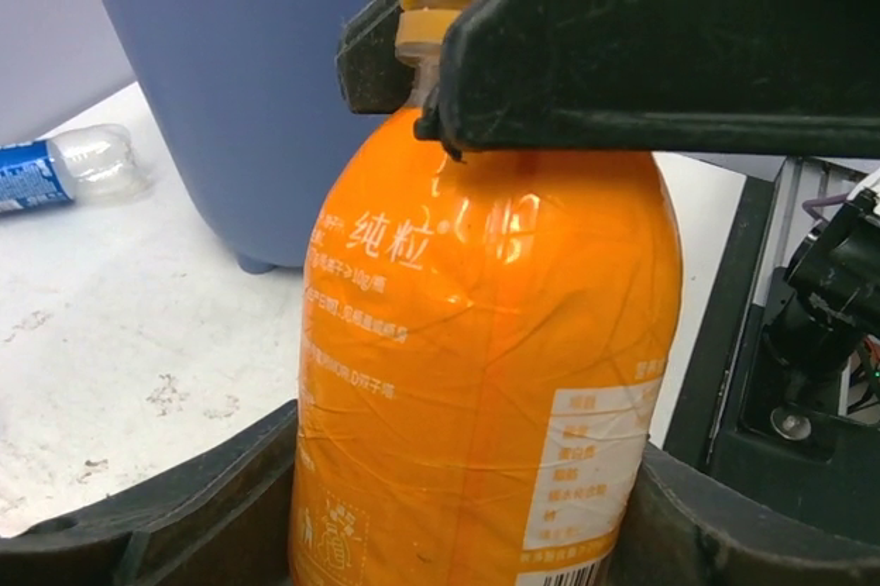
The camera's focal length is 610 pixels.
- Estimate the camera's range to the orange bottle located at [492, 268]. Measure in mm. Answer in a sentence.
- From the lens, the orange bottle located at [492, 268] is about 76 mm away.
- left/right distance from the fingertips to the orange bottle located at [492, 268]
Measure in mm. Answer in a sentence.
- Relative to the jaws, the side-to-side position of the orange bottle located at [492, 268] is 8 mm right.
